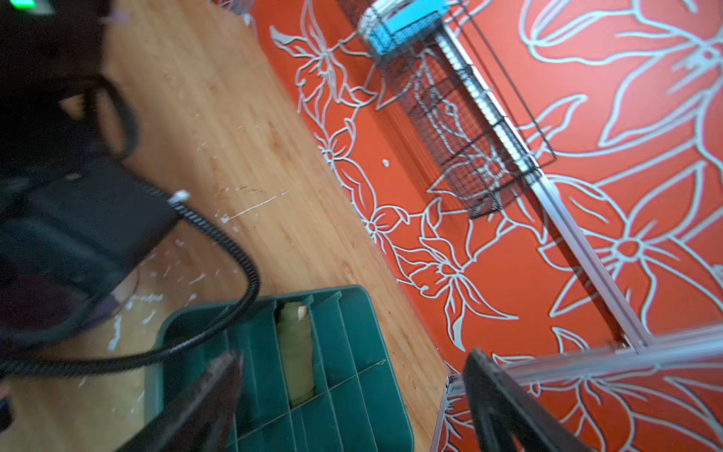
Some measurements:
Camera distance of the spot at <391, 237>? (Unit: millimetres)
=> Roughly 710 mm
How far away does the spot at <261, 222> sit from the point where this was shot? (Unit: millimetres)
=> Roughly 457 mm
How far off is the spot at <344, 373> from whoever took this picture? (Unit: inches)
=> Roughly 14.8 in
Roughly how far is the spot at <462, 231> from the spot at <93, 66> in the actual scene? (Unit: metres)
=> Roughly 0.636 m
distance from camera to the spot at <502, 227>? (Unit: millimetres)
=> Roughly 570 mm
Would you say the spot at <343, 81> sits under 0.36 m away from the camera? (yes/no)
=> No
